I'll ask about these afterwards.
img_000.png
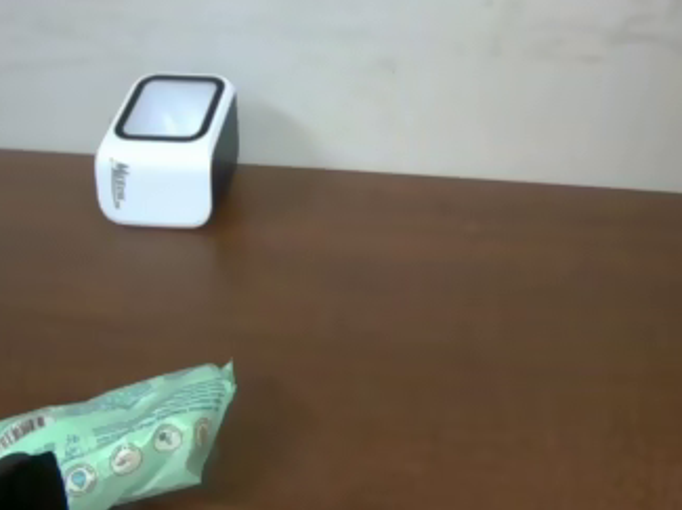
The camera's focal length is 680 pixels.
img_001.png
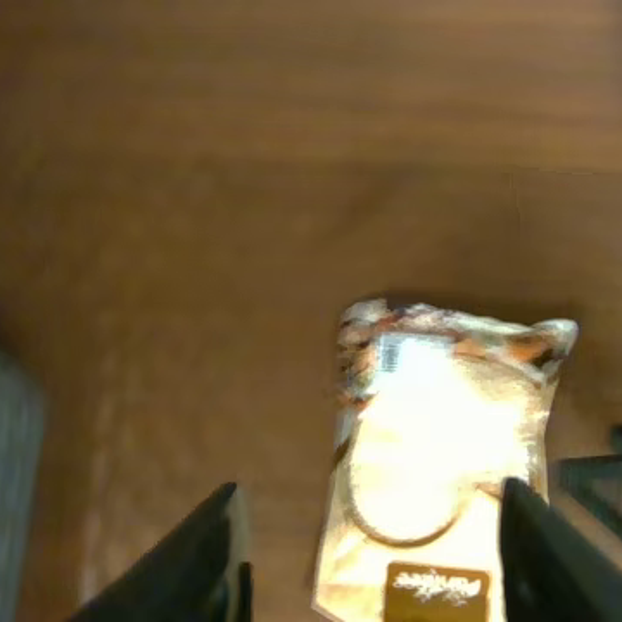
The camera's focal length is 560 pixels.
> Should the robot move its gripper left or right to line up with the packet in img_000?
left
